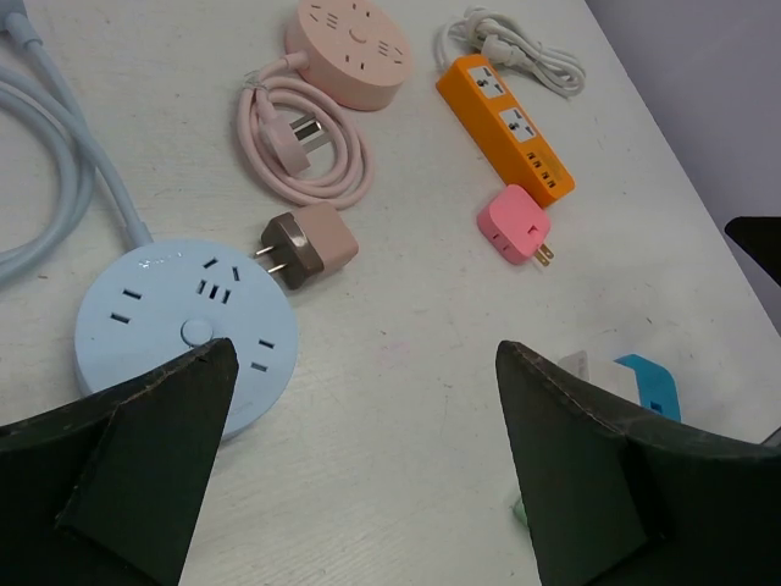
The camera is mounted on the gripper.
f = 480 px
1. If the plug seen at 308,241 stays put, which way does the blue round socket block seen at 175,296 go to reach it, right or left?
Right.
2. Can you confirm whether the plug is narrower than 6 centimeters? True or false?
True.
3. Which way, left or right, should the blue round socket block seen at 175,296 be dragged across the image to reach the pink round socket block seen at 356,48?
Right.
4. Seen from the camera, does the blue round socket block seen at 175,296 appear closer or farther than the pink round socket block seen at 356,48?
Closer.
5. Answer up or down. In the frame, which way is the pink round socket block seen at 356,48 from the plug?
Up.
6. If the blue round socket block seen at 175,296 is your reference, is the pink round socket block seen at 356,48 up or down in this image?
Up.
